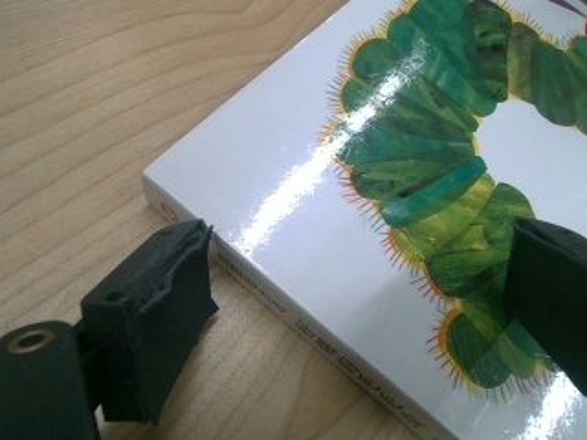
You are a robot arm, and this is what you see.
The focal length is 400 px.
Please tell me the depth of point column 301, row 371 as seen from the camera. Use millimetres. 103mm.
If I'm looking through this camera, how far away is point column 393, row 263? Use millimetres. 92mm.
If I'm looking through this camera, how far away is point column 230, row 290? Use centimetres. 10.9cm.
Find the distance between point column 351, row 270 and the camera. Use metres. 0.093m.
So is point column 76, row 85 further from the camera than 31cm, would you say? No.
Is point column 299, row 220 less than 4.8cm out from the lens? No.
